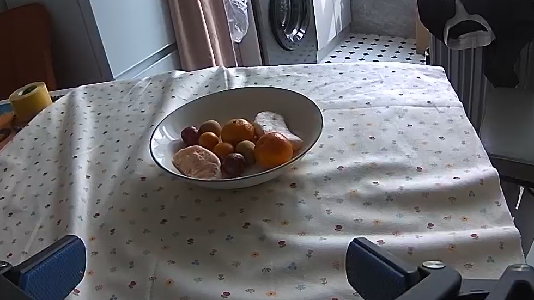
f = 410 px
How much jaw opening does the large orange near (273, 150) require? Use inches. Approx. 1.6 in.
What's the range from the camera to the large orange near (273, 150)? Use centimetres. Approx. 42.6 cm.
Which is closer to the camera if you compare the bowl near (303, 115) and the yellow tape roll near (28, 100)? The bowl.
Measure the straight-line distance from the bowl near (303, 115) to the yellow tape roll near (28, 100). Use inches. Approx. 20.5 in.
